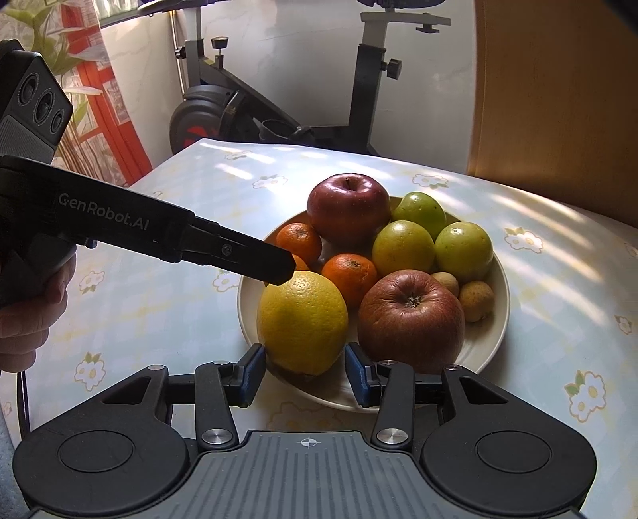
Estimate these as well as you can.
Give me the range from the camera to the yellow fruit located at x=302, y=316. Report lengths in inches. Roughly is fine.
6 in
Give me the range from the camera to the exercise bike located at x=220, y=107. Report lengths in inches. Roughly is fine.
33 in
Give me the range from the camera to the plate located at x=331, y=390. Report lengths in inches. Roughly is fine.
7 in
